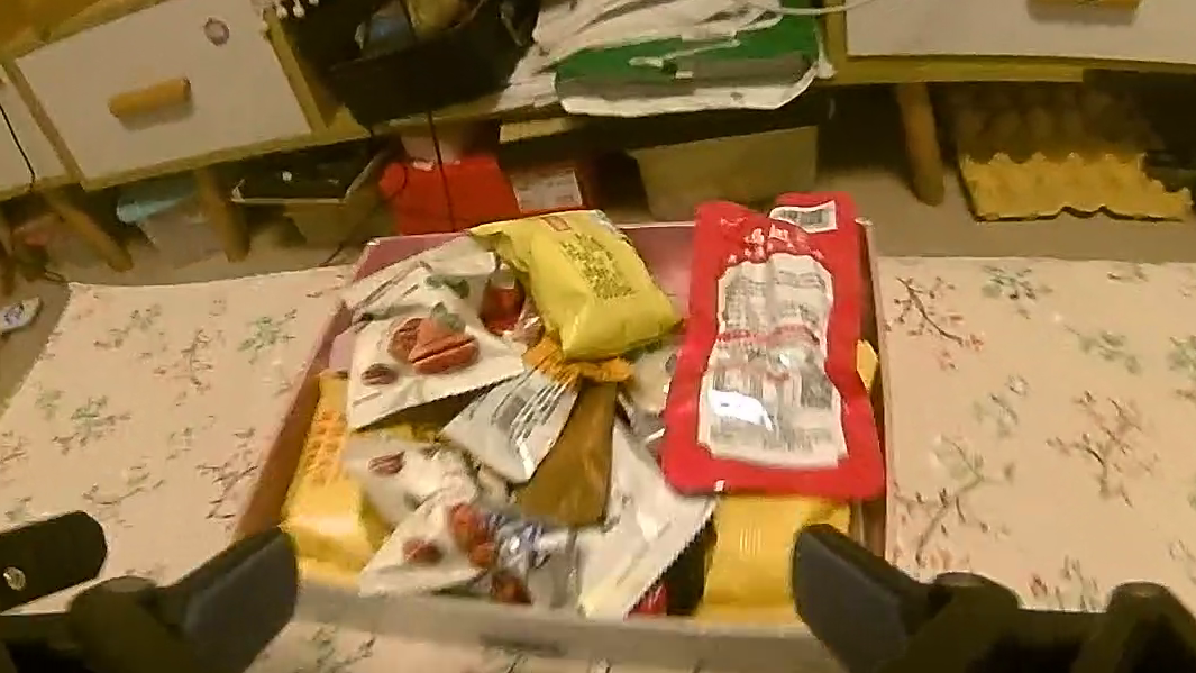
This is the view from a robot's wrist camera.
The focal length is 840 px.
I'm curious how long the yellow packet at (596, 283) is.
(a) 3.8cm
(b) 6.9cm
b
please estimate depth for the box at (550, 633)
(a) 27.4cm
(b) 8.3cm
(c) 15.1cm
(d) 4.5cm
a
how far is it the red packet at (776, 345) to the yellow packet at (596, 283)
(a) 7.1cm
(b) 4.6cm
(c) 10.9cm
a
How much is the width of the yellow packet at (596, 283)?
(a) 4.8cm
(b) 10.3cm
a
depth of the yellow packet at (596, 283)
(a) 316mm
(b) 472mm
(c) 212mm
a
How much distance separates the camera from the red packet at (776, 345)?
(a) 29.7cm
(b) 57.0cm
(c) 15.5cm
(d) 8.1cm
a
